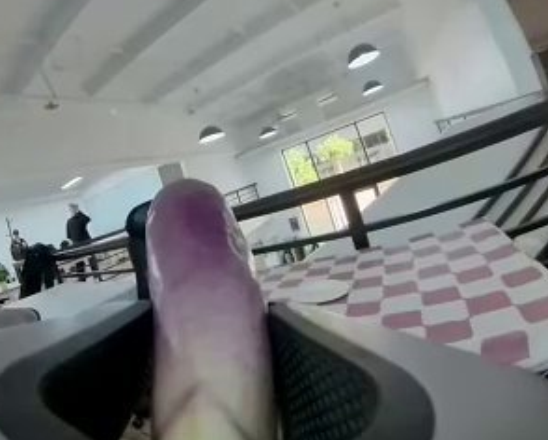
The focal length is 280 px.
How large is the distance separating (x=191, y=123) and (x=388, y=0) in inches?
193.53

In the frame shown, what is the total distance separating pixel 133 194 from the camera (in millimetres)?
5550

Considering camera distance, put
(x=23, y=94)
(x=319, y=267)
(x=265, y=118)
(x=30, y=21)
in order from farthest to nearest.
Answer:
(x=265, y=118), (x=23, y=94), (x=30, y=21), (x=319, y=267)

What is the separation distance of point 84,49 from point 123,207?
336.6 centimetres

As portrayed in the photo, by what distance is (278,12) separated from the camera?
157.54 inches

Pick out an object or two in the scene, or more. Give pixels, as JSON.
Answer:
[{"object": "eggplant", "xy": [202, 336]}]

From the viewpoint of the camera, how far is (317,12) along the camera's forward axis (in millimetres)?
4206

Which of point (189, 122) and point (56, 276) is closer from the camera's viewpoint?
point (56, 276)

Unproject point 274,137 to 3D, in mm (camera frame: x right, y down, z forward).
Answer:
(60, -2007, 6750)

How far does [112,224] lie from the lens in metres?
5.421

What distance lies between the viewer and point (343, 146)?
6.411m

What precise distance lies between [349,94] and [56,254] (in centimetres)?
643.1

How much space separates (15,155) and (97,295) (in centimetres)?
397.3

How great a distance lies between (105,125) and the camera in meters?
4.604

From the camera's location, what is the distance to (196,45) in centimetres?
421.4

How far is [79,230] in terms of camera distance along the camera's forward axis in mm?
4435

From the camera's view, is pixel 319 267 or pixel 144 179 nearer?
pixel 319 267

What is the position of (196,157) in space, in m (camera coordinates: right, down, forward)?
(-1.741, -1.409, 6.150)
